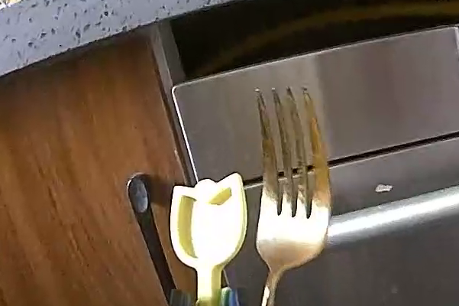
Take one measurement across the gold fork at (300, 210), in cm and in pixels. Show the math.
Real size: about 2.4 cm
Opposite edges: (260, 210), (330, 211)
Size in pixels = sqrt((330 - 260)^2 + (211 - 210)^2) = 70 px
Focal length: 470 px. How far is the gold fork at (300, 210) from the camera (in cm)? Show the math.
Depth = focal length * real size / size in pixels = 470 * 2.4 / 70 = 16.1 cm
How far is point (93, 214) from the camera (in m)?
0.34
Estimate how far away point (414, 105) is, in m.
0.29
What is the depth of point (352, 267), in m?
0.34
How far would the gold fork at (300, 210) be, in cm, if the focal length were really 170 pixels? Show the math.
Depth = focal length * real size / size in pixels = 170 * 2.4 / 70 = 5.8 cm
